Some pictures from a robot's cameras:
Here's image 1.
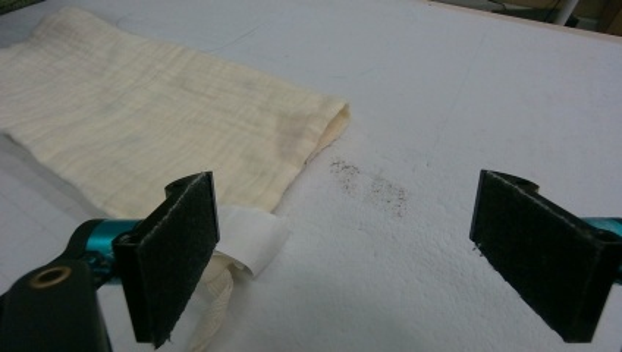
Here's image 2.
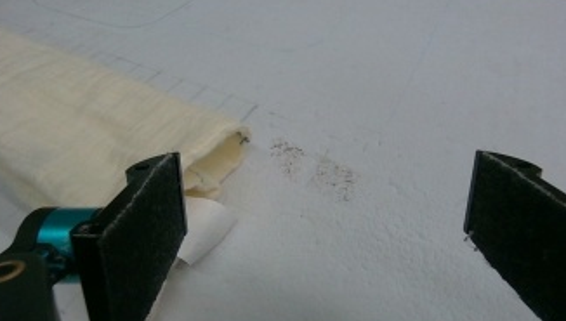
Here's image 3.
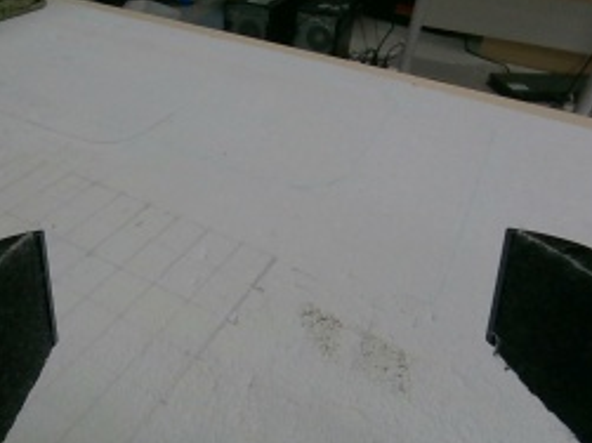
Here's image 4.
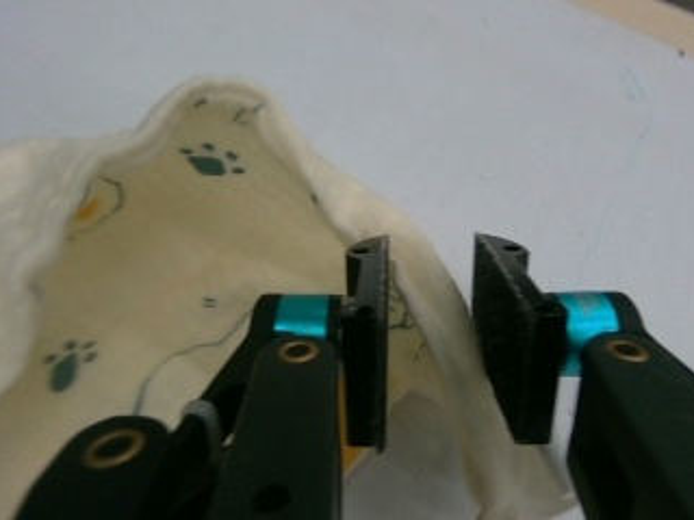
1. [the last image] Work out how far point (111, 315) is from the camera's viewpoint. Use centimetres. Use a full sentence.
Point (111, 315) appears at a camera distance of 11.9 centimeters.
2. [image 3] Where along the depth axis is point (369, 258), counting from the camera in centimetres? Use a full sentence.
Point (369, 258) appears at a camera distance of 26.4 centimeters.
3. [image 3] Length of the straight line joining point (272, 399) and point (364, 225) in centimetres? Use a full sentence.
The real-world distance between point (272, 399) and point (364, 225) is approximately 12.3 centimeters.
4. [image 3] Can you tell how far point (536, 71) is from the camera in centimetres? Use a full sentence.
The distance from the camera to point (536, 71) comes out to 235.0 centimeters.
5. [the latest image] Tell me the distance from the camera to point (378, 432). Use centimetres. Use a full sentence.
The depth of point (378, 432) is 7.7 centimeters.
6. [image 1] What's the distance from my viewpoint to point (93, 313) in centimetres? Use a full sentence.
From the look of it, point (93, 313) is 4.9 centimeters from the camera.
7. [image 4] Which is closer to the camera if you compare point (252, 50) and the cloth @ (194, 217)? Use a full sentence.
In the comparison between point (252, 50) and the cloth @ (194, 217), the closer to the camera is the cloth @ (194, 217).
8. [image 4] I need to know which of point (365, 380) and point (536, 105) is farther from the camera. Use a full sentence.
Of point (365, 380) and point (536, 105), the more remote from the camera is point (536, 105).
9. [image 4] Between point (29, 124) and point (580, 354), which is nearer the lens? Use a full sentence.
Of the two, point (580, 354) and point (29, 124), the one nearest the camera is point (580, 354).
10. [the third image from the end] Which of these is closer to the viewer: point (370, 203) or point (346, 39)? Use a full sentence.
From the camera's viewpoint, the closer of point (370, 203) and point (346, 39) is point (370, 203).
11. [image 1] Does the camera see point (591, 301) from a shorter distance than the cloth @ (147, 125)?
yes
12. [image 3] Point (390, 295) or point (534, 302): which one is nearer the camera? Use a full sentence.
Of point (390, 295) and point (534, 302), the lower depth value goes to point (534, 302).
